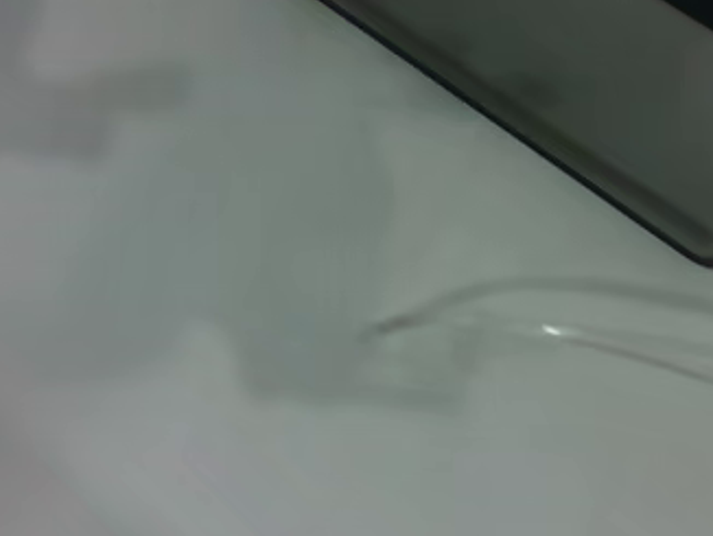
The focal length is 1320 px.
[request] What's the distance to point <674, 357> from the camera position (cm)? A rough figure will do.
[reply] Looks like 32 cm.
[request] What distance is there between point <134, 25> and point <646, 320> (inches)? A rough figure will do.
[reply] It's about 7 in.
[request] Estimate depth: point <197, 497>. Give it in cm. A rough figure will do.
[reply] 38 cm.
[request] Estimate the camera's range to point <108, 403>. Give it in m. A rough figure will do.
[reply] Maybe 0.40 m.
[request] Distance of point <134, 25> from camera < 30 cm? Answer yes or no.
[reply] No.
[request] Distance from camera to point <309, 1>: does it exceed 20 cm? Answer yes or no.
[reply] Yes.
